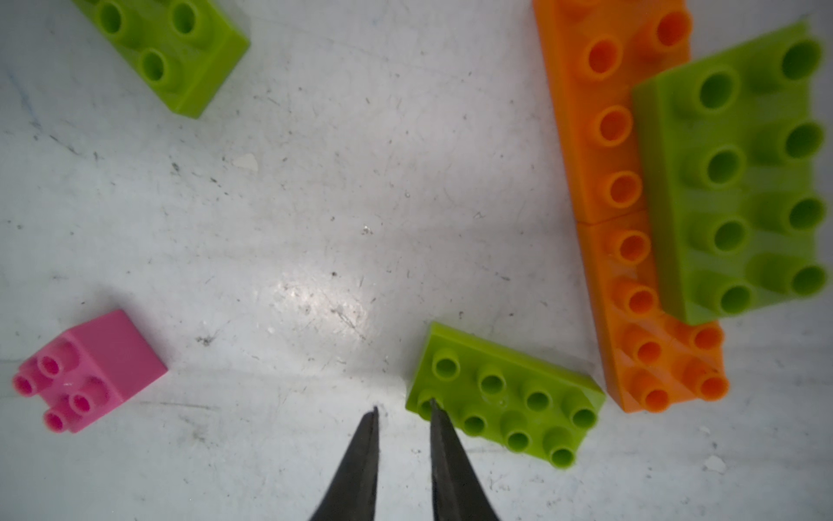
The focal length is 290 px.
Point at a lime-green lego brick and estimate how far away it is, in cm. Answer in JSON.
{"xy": [516, 400], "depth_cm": 10.2}
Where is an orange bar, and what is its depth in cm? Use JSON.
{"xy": [608, 42], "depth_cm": 7.5}
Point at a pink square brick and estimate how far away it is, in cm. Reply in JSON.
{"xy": [100, 362], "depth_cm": 10.7}
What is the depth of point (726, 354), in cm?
10.3
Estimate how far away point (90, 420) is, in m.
0.111
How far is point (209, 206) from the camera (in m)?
0.108
